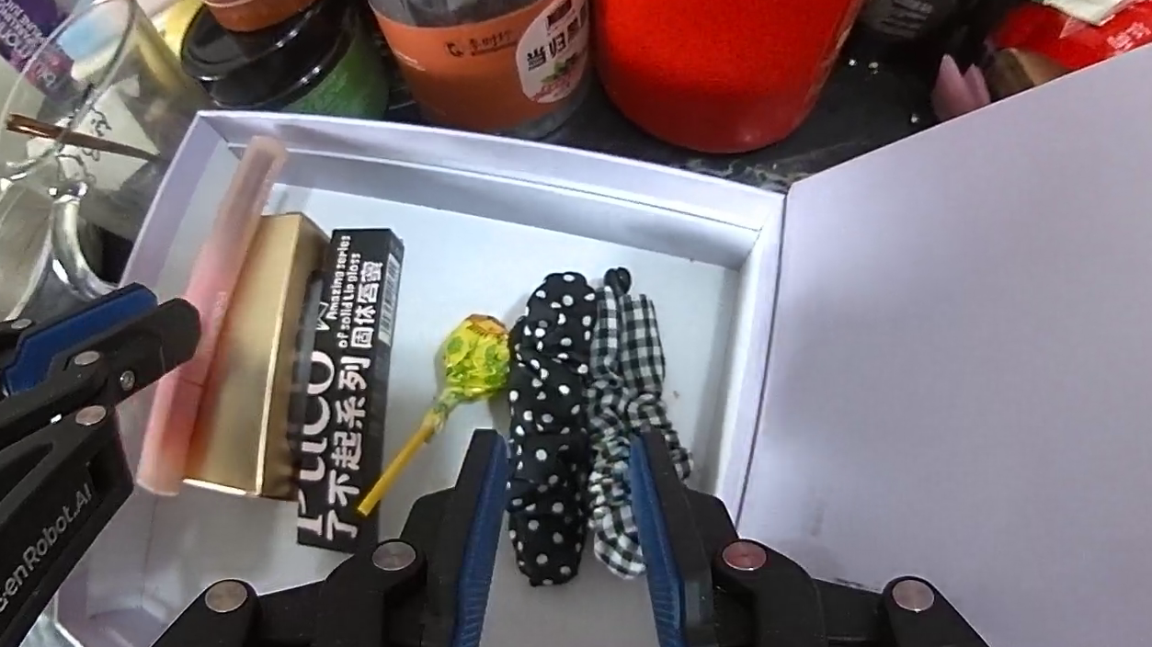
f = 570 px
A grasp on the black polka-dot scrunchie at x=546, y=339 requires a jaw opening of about 2.3 centimetres.
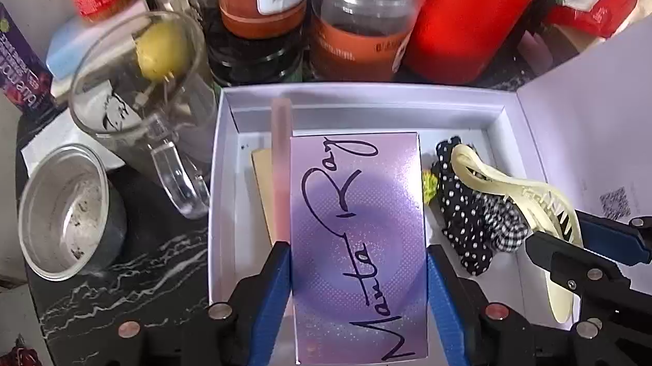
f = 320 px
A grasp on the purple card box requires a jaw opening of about 4.8 centimetres.
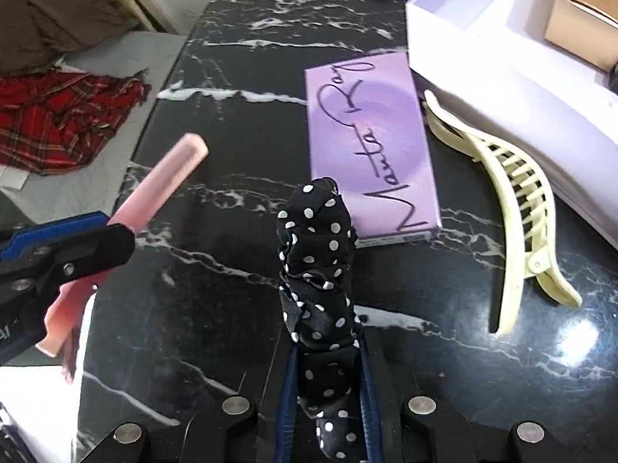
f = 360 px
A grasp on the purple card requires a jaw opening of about 5.0 centimetres.
